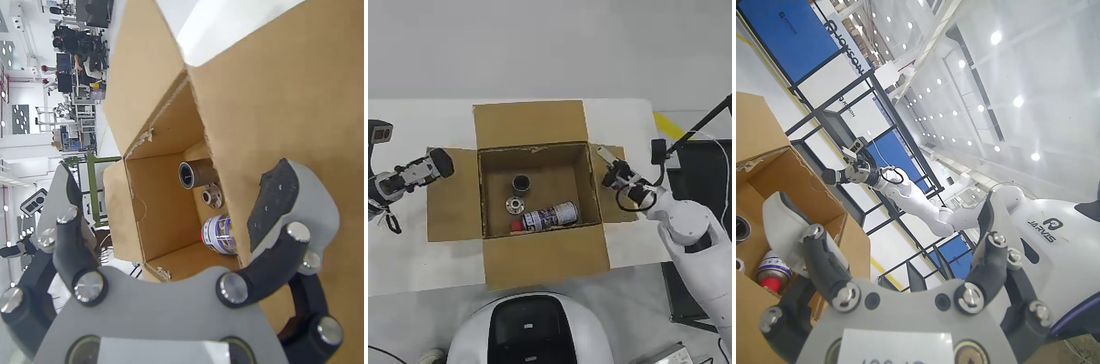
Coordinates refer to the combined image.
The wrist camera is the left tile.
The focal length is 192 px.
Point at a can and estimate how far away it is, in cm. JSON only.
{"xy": [219, 233], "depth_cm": 29.7}
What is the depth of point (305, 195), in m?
0.072
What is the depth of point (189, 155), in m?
0.470
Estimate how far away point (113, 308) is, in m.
0.053
